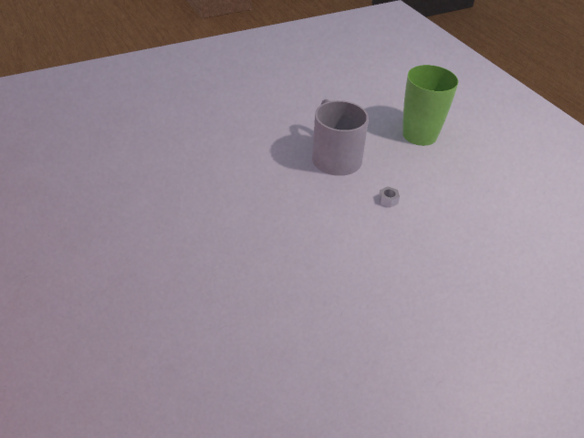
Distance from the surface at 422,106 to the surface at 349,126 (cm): 11.1 centimetres
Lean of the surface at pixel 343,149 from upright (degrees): 0 deg
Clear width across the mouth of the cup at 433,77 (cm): 7.3 centimetres
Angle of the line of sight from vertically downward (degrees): 45 deg
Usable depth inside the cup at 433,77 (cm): 9.5 centimetres
